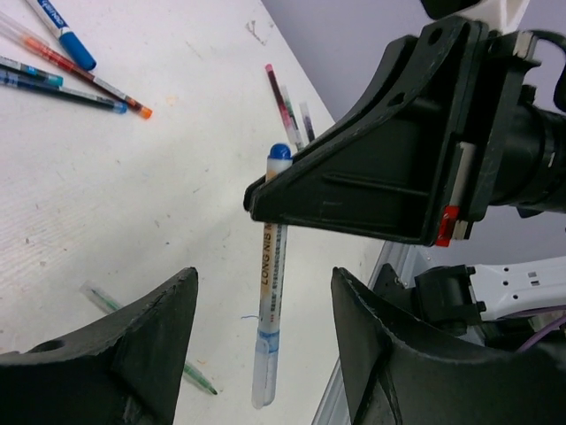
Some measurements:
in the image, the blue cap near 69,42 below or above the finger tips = above
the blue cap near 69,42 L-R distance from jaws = 7.3 inches left
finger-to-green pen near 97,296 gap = 7.1 inches
